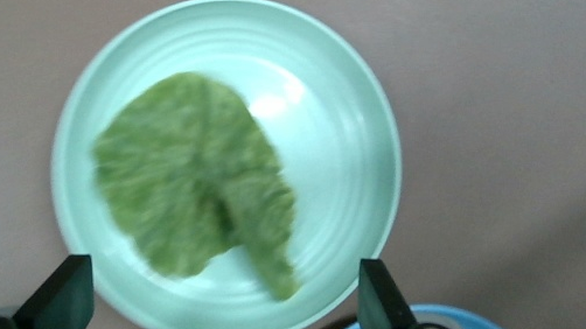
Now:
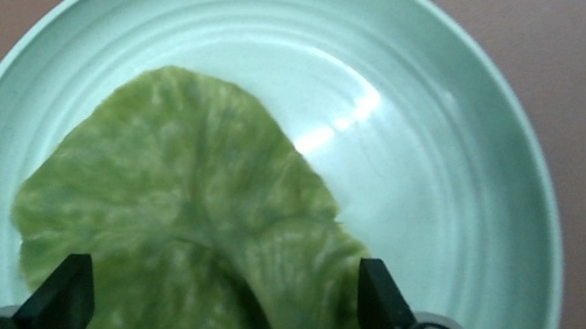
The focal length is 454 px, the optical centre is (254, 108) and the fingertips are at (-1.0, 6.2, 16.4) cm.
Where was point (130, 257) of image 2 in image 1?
[159, 181]
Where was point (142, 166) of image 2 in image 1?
[169, 129]
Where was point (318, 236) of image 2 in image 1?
[267, 181]
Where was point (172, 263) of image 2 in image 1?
[183, 187]
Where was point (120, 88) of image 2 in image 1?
[159, 81]
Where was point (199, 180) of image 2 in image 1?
[202, 142]
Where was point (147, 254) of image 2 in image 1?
[169, 181]
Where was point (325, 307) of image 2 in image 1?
[267, 220]
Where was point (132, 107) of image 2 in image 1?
[165, 94]
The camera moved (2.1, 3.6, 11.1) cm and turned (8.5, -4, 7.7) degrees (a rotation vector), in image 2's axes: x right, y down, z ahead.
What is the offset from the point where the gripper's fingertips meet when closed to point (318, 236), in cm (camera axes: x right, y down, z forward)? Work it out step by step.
In image 1: (267, 181)
Lens distortion: too large to triangulate
Depth: about 15.4 cm
Right of the camera = (x - centre x) * depth / focal length = (318 - 254) * 15.4 / 454 = 2.2 cm
Down from the camera = (y - centre y) * depth / focal length = (236 - 108) * 15.4 / 454 = 4.3 cm
Offset = (right, down, depth) - fingertips = (2.2, 4.3, 15.4) - (-1.0, 6.2, 16.4) = (3.2, -1.9, -1.0) cm
Would closing now pinch that exact spot? no
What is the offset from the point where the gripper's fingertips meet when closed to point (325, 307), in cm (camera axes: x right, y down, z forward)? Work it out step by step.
In image 1: (267, 220)
Lens distortion: too large to triangulate
Depth: about 14.7 cm
Right of the camera = (x - centre x) * depth / focal length = (325 - 254) * 14.7 / 454 = 2.3 cm
Down from the camera = (y - centre y) * depth / focal length = (307 - 108) * 14.7 / 454 = 6.4 cm
Offset = (right, down, depth) - fingertips = (2.3, 6.4, 14.7) - (-1.0, 6.2, 16.4) = (3.3, 0.2, -1.7) cm
Would closing now pinch that exact spot? maybe
